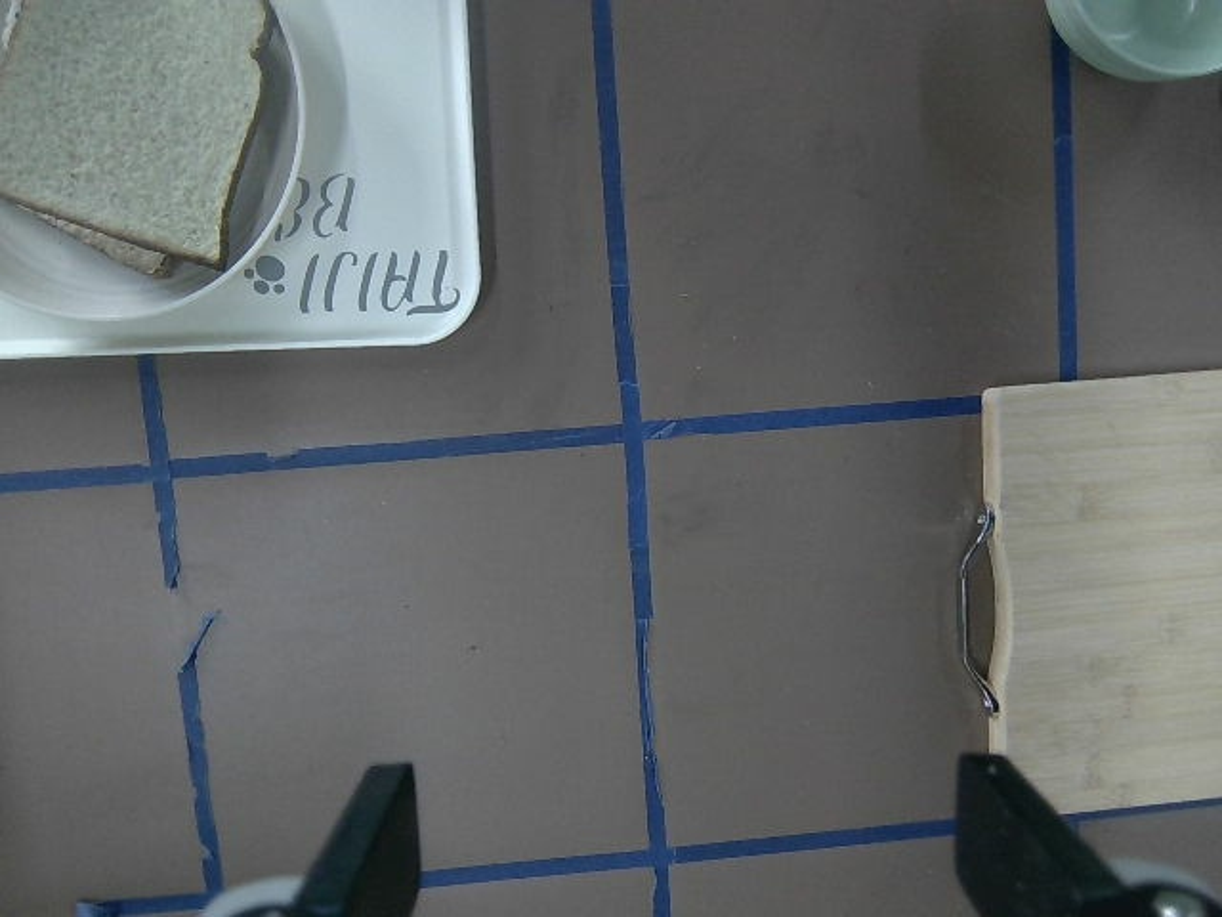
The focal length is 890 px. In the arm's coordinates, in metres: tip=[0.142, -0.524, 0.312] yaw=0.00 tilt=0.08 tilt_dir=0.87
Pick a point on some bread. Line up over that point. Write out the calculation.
Bread: pixel (128, 96)
Spot straight below the gripper: (608, 539)
Offset right in the picture ≈ -0.212 m
Offset up in the picture ≈ 0.212 m
Picture right, in the arm's axes = (cos(yaw), sin(yaw)) = (cos(0.00), sin(0.00)) = (1.000, 0.000)
Picture up, in the arm's axes = (-sin(yaw), cos(yaw)) = (0.000, 1.000)
Move = offset right × picture right + offset up × picture up = -0.212 × (1.000, 0.000) + 0.212 × (0.000, 1.000) = (-0.212, 0.212) m
Target = tip + move = (0.142, -0.524) + (-0.212, 0.212) = (-0.070, -0.312) m
Distance to move = √((-0.212)² + 0.212²) = 0.300 m
Lined up before the move (within 0.02 m)? 0.300 ≥ 0.02, so no
